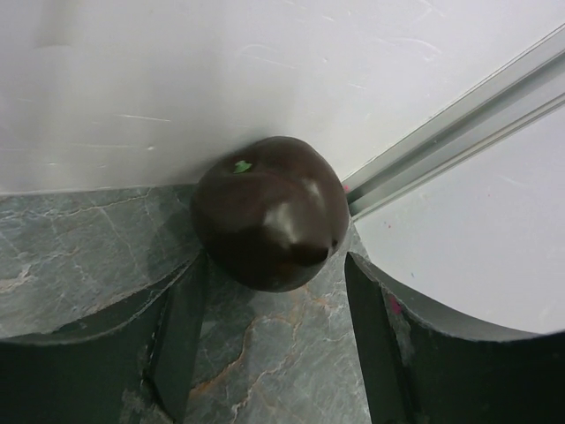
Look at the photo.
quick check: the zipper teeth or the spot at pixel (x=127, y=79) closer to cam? Not found.
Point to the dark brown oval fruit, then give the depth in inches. (x=269, y=212), 4.9 inches
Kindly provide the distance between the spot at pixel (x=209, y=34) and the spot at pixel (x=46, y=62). 1.7 inches.
